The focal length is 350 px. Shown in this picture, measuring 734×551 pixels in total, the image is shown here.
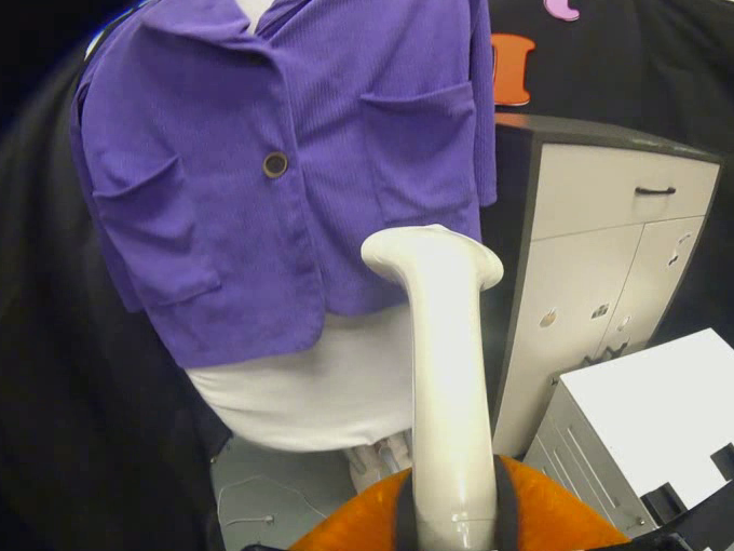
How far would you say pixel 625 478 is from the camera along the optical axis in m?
0.399

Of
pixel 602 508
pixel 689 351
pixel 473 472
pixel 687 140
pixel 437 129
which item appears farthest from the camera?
pixel 687 140

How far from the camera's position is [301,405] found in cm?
42.1

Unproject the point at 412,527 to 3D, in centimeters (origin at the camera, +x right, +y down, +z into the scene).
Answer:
(0.8, 8.7, 8.1)

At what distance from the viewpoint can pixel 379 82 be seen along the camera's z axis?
0.931ft

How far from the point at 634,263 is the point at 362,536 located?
0.687m

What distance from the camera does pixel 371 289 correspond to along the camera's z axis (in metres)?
0.362

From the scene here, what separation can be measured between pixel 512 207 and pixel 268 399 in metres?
0.415

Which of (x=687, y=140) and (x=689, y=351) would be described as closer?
(x=689, y=351)

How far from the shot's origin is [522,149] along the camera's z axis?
0.363 metres

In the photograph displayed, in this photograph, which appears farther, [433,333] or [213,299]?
[213,299]

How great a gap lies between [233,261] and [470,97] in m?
0.286

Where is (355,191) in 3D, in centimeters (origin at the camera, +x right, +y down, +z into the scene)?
(-1.4, -8.9, 32.2)

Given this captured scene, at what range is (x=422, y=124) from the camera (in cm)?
29.7

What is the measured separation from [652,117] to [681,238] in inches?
34.73

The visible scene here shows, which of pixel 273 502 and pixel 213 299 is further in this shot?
pixel 273 502

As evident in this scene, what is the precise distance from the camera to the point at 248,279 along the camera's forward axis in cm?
33.5

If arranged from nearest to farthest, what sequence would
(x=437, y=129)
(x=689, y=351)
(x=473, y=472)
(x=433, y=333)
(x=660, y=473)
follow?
(x=473, y=472)
(x=433, y=333)
(x=437, y=129)
(x=660, y=473)
(x=689, y=351)

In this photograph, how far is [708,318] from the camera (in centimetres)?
92.6

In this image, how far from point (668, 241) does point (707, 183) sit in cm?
18.1

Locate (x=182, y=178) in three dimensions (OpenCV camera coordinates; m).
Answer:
(-0.177, -0.108, 0.286)

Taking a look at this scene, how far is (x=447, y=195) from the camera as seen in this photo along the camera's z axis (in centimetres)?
33.6

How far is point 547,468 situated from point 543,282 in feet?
2.185
